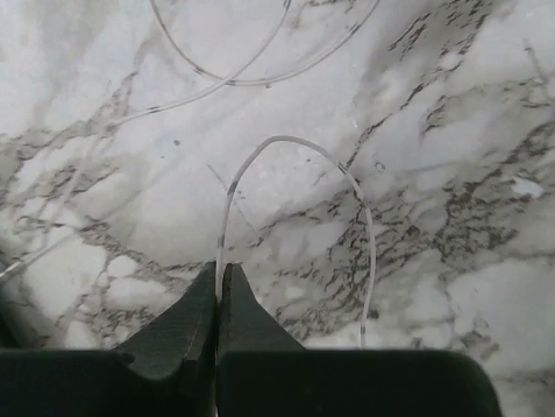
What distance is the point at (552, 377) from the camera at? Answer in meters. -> 0.163 m.
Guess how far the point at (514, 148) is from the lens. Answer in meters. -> 0.149 m.
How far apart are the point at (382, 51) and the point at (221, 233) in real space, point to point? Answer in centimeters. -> 9.0 cm.
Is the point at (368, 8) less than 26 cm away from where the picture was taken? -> Yes.
